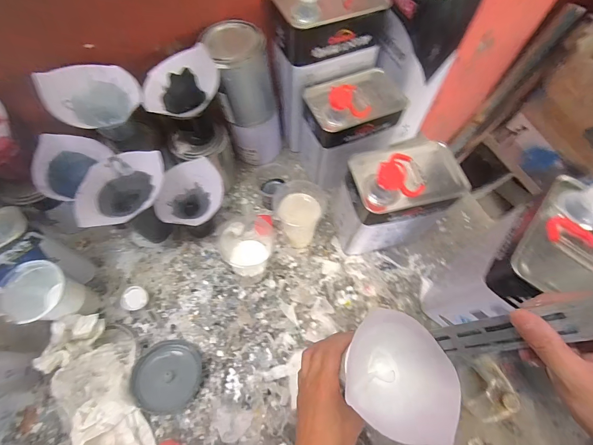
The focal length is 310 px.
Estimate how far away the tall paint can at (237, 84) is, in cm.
59.1
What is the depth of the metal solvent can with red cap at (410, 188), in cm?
53.6
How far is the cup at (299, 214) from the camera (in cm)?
56.6
